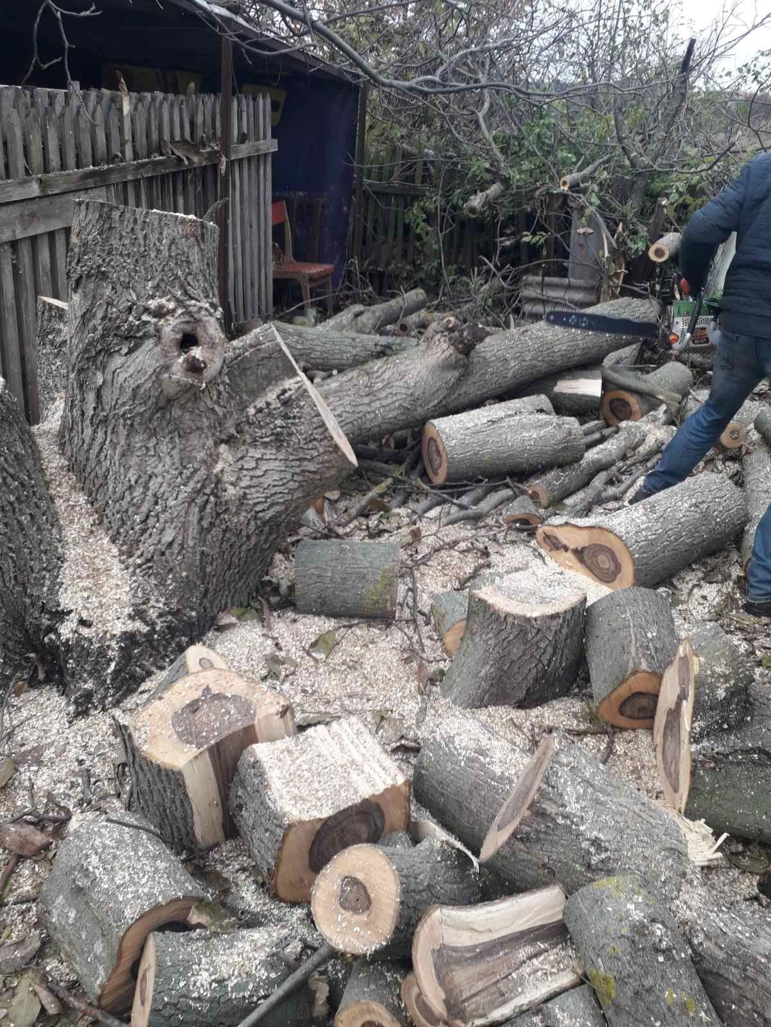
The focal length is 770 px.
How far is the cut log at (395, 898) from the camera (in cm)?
167.2
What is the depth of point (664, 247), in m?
6.18
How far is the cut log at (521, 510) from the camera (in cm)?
427.3
